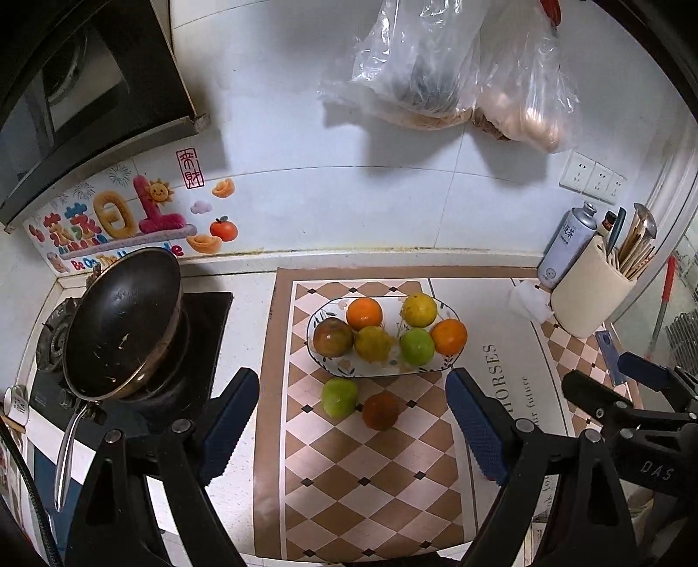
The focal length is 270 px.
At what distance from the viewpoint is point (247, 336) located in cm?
46.8

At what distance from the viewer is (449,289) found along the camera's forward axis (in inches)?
21.52

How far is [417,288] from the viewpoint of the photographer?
1.789ft

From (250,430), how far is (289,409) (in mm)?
73

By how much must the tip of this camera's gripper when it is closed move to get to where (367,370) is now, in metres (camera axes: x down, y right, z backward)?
(0.085, 0.027, -0.289)

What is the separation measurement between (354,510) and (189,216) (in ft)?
1.939

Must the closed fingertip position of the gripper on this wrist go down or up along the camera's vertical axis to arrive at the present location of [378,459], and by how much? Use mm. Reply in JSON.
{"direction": "down", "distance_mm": 206}

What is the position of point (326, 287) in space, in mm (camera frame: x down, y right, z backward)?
(-17, -50, -544)

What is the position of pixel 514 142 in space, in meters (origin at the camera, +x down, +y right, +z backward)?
(-0.272, 0.289, -0.352)

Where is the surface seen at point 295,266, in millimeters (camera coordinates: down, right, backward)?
(-63, -119, -566)

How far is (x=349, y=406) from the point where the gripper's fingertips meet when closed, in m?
0.262

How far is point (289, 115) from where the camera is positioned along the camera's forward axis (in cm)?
32.6

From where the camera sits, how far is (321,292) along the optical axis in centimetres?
53.6

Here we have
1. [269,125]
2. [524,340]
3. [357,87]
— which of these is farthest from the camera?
[524,340]

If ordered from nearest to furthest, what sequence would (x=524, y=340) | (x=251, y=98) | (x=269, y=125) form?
1. (x=251, y=98)
2. (x=269, y=125)
3. (x=524, y=340)

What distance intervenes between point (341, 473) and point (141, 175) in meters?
0.619

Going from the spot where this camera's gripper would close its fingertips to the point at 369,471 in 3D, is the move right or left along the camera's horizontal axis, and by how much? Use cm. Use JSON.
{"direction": "right", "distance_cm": 2.7}

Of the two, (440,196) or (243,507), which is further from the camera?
(440,196)

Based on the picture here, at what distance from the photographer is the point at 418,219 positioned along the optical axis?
1.638 ft

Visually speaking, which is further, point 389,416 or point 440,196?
point 440,196

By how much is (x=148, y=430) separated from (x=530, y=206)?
872 mm

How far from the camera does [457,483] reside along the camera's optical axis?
1.010ft

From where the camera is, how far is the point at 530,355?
1.449 ft

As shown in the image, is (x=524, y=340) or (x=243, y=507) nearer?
(x=243, y=507)

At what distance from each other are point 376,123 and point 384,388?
418 millimetres

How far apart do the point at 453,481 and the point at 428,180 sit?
498 mm

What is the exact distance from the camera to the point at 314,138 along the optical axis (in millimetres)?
362
